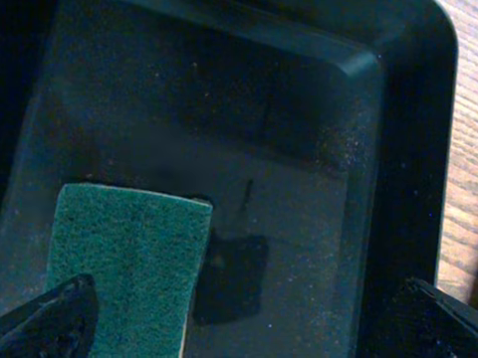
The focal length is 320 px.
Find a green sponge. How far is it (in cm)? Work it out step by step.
Position in the image: (130, 234)
Opposite edges: (48, 263), (193, 284)
Apparent size = √((193 − 48)² + (284 − 263)²) = 147 px
Physical size ≈ 5.2 cm
Distance = focal length × physical size / apparent size = 320 × 5.2 / 147 = 11.3 cm
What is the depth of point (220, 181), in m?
0.157
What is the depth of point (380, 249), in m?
0.167
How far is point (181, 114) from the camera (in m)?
0.155
